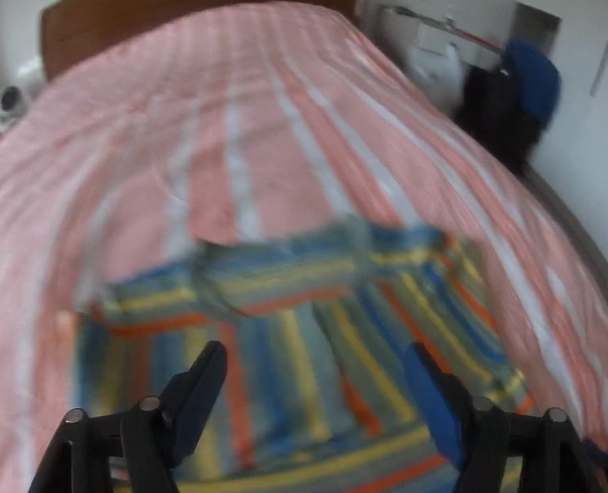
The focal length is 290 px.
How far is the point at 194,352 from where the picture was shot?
19.9cm

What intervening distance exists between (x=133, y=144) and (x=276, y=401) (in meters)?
0.454

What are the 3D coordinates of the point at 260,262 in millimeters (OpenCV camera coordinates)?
(-40, 15, 262)

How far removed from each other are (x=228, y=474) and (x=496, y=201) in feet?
1.477

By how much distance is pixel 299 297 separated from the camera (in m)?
0.240

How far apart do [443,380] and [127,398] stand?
0.211 metres

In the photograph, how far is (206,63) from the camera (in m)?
0.775

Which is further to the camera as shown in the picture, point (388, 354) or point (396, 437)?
point (388, 354)

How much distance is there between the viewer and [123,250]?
25.9 cm

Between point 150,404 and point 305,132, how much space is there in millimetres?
443

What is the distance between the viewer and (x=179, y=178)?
0.342 meters

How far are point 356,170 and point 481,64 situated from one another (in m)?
1.531

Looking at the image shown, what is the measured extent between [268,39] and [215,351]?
1.195m

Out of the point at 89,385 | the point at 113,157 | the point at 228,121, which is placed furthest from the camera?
the point at 228,121

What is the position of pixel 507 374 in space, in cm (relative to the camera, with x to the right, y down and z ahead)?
(18.7, 11.4, 19.4)

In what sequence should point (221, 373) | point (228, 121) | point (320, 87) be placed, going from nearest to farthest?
point (221, 373) < point (228, 121) < point (320, 87)

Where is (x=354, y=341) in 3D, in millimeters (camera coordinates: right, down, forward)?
(40, 75, 215)

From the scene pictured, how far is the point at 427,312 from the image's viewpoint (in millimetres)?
235

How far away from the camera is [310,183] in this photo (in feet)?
1.138

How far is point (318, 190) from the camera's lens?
33.9 centimetres

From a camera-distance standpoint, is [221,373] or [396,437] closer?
[221,373]

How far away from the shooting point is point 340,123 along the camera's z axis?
1.545ft

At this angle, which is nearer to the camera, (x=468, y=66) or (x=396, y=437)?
(x=396, y=437)
